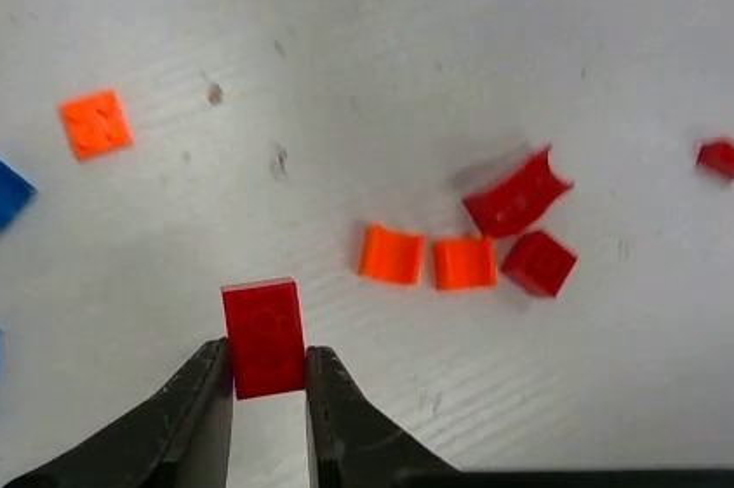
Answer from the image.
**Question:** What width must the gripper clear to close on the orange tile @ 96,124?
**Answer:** roughly 1.5 cm

